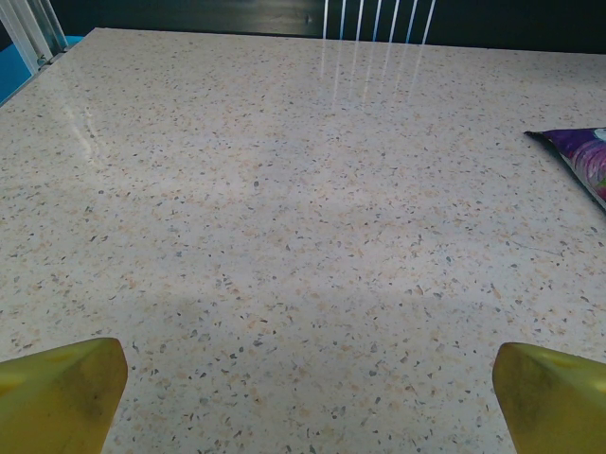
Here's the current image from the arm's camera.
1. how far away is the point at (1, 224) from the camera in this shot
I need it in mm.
214 millimeters
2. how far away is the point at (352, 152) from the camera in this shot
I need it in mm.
268 millimeters
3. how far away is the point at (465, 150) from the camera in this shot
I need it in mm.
273 millimeters
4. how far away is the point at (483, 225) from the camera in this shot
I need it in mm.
223 millimeters
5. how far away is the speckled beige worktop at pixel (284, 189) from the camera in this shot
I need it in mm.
240 millimeters
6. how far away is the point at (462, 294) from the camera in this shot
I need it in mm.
190 millimeters
